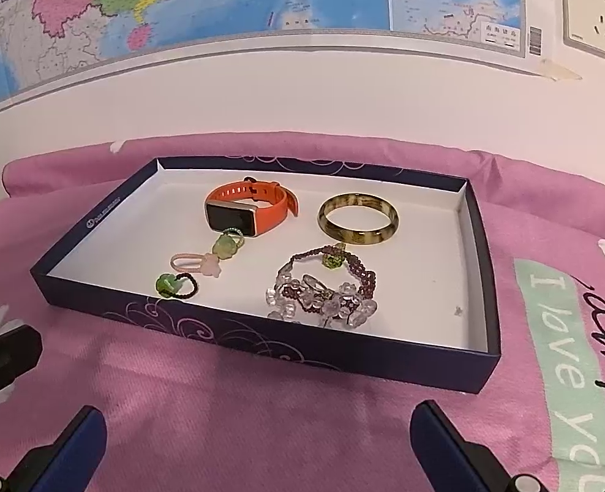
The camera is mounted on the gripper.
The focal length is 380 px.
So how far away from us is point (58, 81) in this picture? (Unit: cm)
41.5 centimetres.

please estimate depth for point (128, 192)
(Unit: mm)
323 millimetres.

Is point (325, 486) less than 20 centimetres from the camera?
Yep.

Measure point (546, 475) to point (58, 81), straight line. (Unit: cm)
63.7 centimetres.

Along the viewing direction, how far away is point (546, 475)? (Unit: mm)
122 millimetres.

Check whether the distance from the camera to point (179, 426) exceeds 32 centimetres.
Nope.

